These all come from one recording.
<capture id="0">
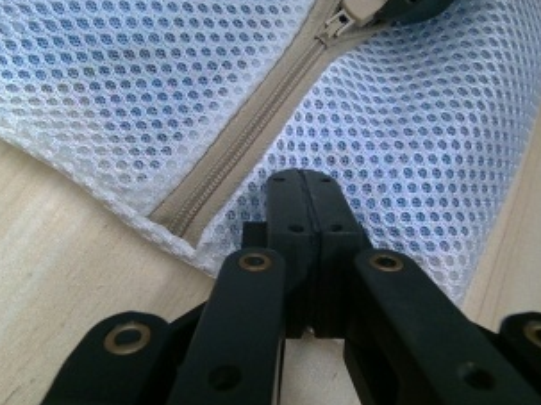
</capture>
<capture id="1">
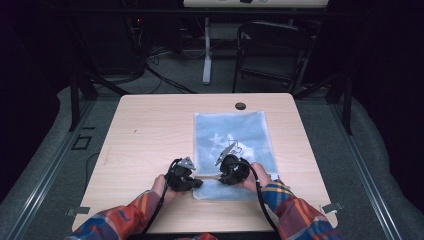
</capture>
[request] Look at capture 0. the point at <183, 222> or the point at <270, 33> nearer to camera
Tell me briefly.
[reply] the point at <183, 222>
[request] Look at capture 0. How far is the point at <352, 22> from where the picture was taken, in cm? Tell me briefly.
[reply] It's roughly 12.5 centimetres from the lens.
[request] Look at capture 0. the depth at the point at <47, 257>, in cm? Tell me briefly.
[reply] Estimated at 10.2 centimetres.
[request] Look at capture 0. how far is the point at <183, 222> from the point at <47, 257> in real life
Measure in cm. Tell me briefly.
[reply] approx 3.8 centimetres
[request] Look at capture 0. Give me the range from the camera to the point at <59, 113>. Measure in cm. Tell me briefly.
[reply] About 10.4 centimetres.
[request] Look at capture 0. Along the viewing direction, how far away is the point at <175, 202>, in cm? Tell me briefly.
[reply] It's 10.1 centimetres away.
